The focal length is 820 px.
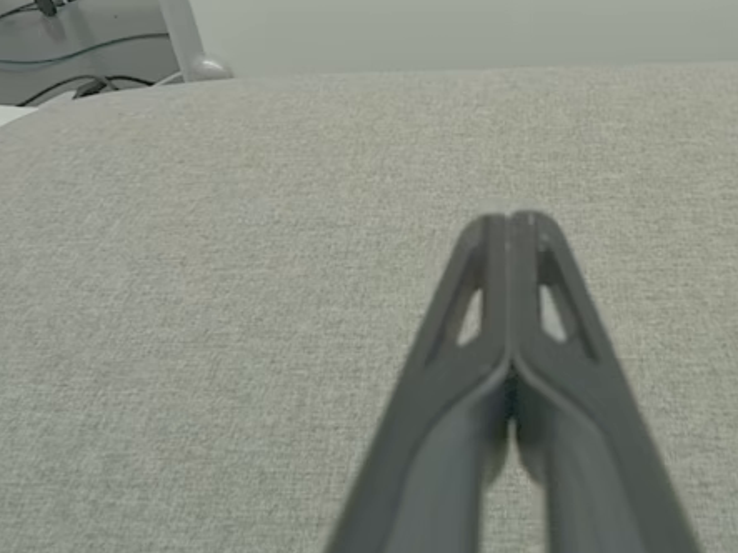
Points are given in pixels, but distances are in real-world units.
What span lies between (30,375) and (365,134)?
0.610ft

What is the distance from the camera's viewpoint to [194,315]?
33.1 cm

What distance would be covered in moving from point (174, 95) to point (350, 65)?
10.67 inches

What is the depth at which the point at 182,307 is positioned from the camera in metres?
0.34

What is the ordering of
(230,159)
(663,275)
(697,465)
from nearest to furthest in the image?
(697,465) → (663,275) → (230,159)

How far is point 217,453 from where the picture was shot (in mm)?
282

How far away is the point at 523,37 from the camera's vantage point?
67.5cm

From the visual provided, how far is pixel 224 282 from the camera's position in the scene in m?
0.34

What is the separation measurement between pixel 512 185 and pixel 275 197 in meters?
0.11

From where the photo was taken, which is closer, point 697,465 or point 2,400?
point 697,465

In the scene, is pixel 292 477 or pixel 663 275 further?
pixel 663 275

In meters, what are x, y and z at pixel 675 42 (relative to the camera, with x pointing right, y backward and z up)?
(0.259, -0.645, 0.198)

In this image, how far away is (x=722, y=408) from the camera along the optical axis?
25.3 cm

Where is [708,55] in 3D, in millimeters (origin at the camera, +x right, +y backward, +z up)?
(288, -645, 187)

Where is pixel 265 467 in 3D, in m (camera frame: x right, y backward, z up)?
(-0.032, -0.274, -0.060)

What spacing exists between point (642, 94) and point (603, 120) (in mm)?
37

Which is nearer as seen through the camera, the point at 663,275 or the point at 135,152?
the point at 663,275

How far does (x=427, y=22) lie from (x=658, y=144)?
37.3cm

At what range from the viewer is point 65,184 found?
0.43 meters

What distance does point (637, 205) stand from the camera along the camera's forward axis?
330mm

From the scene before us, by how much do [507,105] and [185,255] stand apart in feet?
0.59

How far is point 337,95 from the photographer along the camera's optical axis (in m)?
0.46

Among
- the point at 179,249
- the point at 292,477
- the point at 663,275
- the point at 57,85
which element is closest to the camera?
the point at 292,477
